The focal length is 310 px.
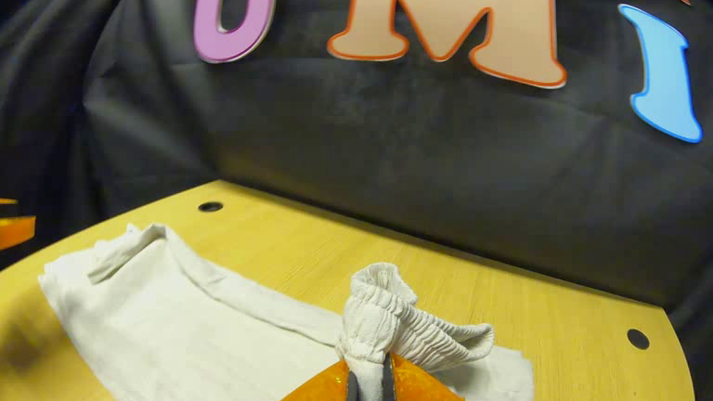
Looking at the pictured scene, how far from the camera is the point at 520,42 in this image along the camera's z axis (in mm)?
362

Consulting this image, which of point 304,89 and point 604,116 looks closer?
point 604,116

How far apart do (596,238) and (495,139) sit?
0.28m

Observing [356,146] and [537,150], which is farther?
[356,146]

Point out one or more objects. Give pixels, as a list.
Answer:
- elastic waist [401,325]

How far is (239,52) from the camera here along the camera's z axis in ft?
1.78

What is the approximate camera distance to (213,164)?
2.450ft

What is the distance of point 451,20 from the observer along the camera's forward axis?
39.0cm

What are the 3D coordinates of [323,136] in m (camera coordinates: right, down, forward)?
(-0.066, -0.145, 0.580)

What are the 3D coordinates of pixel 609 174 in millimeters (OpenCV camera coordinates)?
(417, -68, 361)

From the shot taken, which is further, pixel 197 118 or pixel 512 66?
pixel 197 118

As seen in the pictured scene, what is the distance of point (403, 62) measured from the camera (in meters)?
0.46

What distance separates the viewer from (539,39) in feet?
1.14

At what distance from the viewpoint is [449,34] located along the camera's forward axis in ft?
1.32

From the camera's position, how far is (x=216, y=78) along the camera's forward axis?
0.60m

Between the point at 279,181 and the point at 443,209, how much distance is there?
1.216ft

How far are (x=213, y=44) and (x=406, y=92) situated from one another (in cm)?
46.8

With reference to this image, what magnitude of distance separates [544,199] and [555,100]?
0.19 metres
